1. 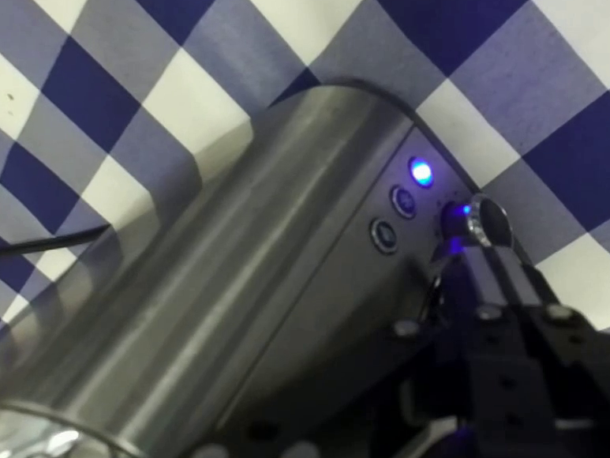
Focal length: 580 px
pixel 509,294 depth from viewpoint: 0.136 meters.
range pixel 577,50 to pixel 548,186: 0.057 meters.
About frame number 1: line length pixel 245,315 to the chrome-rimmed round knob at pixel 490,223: 0.098 meters.
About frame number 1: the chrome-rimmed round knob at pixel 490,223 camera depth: 0.196 meters.
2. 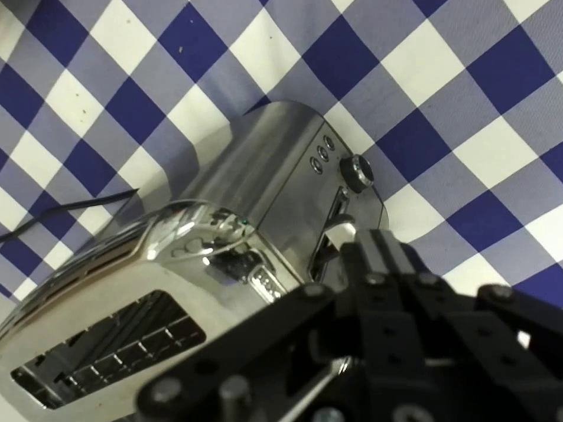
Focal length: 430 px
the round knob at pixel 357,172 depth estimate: 0.305 meters.
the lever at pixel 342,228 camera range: 0.227 meters.
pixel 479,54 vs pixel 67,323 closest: Pixel 67,323.
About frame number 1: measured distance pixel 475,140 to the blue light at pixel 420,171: 0.044 meters.
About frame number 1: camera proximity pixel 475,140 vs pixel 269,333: Pixel 269,333.
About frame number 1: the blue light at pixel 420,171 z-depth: 0.206 meters.
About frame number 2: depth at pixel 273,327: 0.104 meters.
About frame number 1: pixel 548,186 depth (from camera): 0.232 meters.
